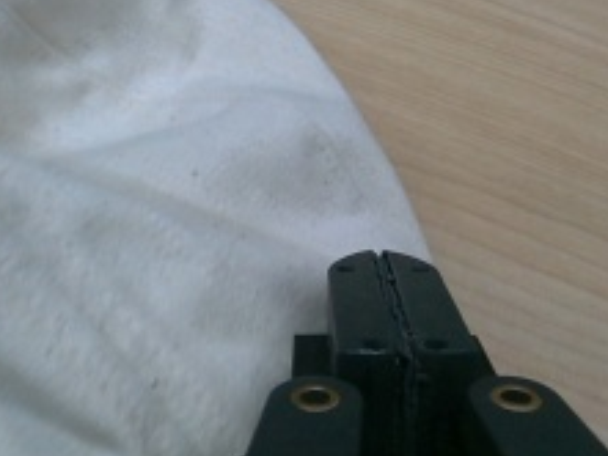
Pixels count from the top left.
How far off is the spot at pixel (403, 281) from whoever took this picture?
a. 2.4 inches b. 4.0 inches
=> b
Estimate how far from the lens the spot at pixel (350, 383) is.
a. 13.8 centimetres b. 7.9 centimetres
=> b
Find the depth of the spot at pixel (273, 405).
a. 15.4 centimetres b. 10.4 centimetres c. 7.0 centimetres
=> c
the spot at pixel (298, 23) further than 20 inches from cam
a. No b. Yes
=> a
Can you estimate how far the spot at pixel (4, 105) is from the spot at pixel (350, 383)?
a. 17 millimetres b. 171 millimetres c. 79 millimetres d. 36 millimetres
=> b
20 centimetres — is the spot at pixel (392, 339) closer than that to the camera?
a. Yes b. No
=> a
